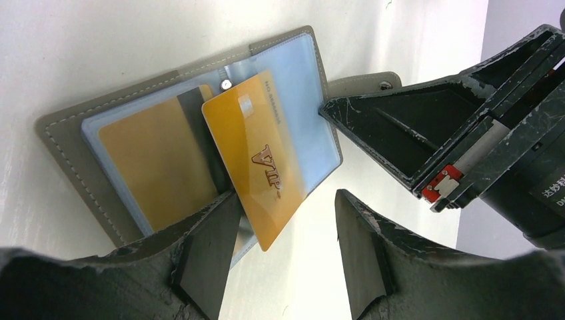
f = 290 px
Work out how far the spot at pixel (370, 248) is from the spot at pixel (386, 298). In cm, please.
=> 1.5
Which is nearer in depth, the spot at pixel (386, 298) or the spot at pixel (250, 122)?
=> spot at pixel (386, 298)
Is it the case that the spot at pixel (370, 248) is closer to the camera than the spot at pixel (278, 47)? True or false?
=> true
